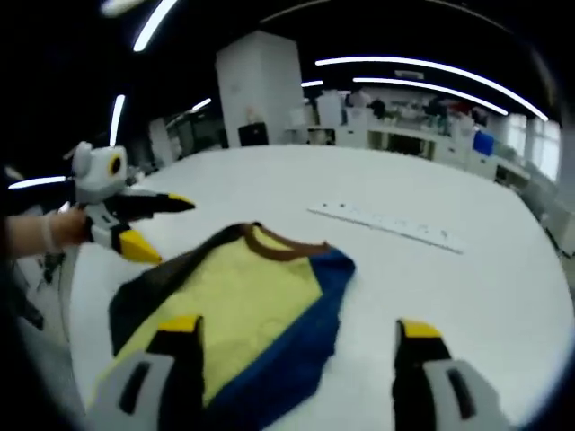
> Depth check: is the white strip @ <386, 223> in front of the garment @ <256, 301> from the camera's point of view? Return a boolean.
false
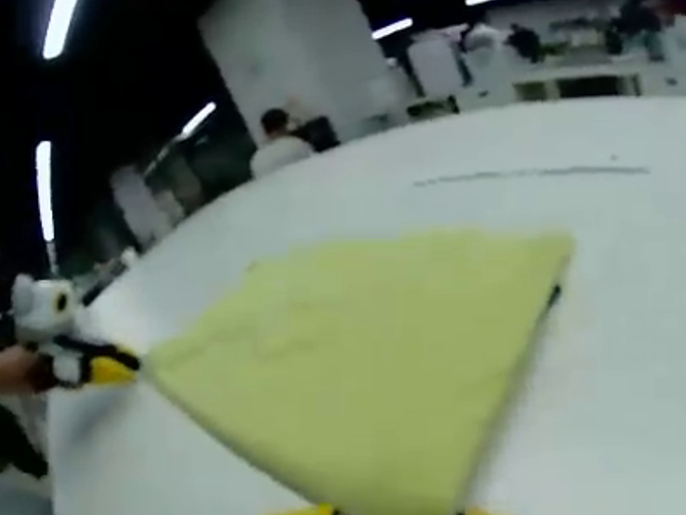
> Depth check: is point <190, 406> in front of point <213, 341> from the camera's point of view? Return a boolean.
true
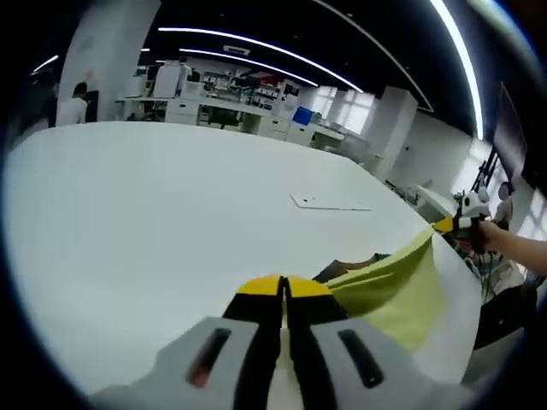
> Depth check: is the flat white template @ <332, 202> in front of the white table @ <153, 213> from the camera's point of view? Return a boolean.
false
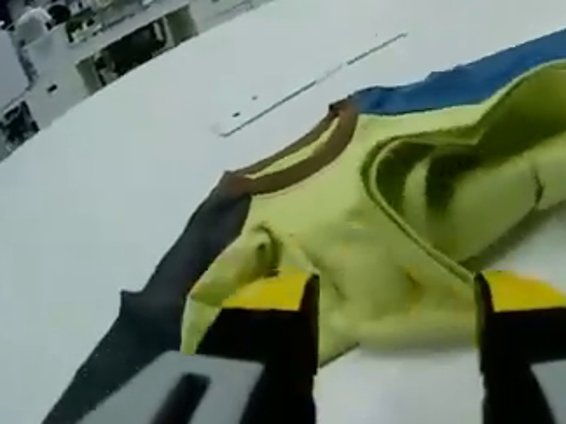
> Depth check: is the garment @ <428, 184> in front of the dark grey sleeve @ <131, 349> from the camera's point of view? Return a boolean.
true
